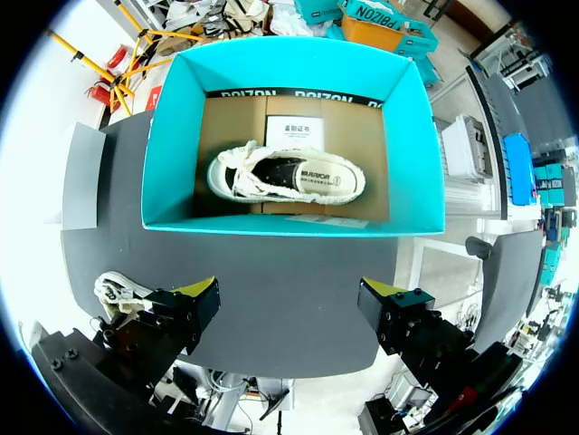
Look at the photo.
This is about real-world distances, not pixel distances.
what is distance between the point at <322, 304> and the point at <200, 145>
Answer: The real-world distance between the point at <322, 304> and the point at <200, 145> is approximately 406mm.
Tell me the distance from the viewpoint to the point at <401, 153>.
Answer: The range from the camera to the point at <401, 153> is 295mm.
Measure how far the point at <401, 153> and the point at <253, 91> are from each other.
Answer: The distance separating the point at <401, 153> and the point at <253, 91> is roughly 310mm.
